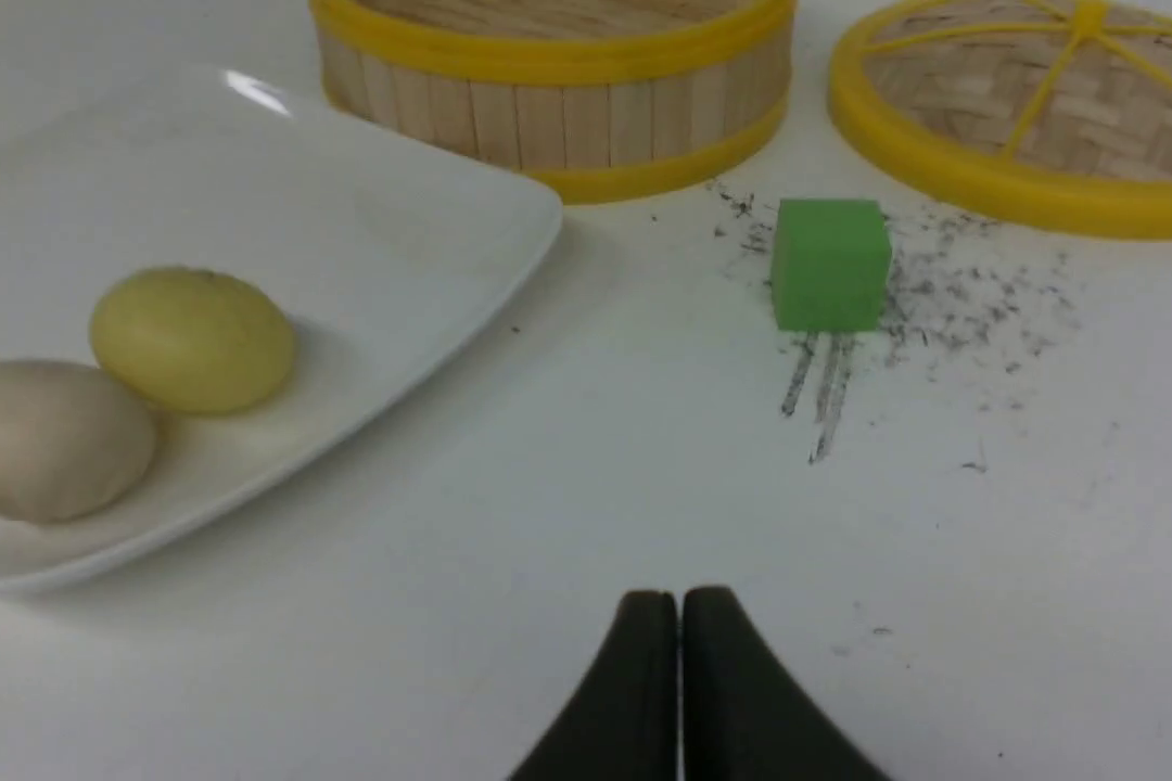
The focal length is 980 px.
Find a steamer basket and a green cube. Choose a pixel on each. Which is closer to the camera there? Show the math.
Steamer basket: at (618, 95), depth ≈ 38.1 cm
Green cube: at (829, 269), depth ≈ 32.6 cm
Compare the depths: 32.6 < 38.1
Answer: green cube
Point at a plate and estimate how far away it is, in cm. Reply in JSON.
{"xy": [207, 171], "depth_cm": 41.3}
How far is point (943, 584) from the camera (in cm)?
26.1
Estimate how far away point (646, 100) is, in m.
0.39
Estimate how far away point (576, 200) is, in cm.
40.9
